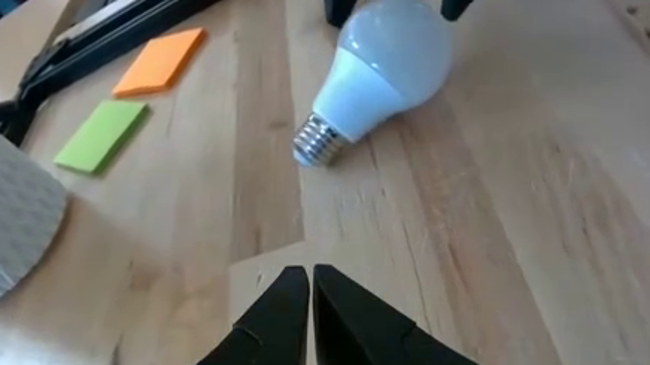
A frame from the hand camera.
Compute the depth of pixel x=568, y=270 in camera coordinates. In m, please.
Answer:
0.185 m
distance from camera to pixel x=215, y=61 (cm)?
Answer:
40.9 cm
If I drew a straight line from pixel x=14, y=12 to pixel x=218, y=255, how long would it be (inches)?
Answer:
43.3 in
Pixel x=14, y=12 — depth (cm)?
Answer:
103.7 cm
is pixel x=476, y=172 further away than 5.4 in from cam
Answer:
Yes
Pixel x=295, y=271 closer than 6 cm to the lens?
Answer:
No
